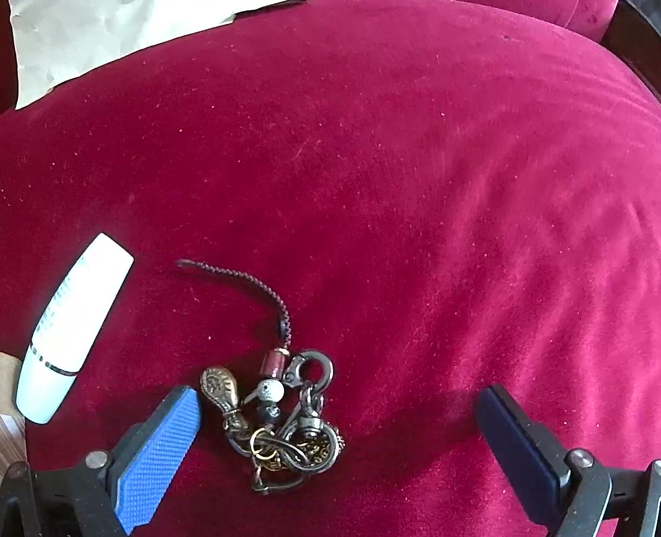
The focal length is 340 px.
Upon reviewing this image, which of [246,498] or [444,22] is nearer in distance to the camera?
[246,498]

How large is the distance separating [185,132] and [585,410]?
0.234 meters

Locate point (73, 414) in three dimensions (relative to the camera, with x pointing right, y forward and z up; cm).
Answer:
(-11.3, 10.4, -6.1)

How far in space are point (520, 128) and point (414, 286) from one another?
0.117 meters

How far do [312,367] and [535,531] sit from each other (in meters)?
0.118

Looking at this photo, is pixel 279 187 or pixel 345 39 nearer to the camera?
pixel 279 187

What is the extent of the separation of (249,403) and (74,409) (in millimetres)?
86

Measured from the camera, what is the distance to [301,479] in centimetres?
9.7

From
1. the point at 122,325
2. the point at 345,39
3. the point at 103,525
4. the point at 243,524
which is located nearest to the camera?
the point at 103,525

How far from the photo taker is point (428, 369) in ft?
0.366

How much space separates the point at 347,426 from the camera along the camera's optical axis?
10.5cm

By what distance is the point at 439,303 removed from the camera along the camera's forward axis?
120 mm

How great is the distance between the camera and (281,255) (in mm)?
128

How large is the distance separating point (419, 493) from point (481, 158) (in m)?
0.147

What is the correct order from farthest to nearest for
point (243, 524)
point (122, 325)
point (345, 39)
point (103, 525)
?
1. point (345, 39)
2. point (122, 325)
3. point (243, 524)
4. point (103, 525)

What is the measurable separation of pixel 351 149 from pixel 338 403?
0.107m

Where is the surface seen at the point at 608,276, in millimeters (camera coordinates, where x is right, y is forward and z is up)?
(138, 124, -1)

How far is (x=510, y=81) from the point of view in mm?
170

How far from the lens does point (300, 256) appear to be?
0.128 meters

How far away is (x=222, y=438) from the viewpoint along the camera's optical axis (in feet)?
0.341

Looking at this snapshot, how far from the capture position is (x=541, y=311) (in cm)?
11.9

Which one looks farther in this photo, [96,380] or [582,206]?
[582,206]

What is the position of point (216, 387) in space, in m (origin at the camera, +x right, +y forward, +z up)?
(-0.039, 0.105, -0.040)
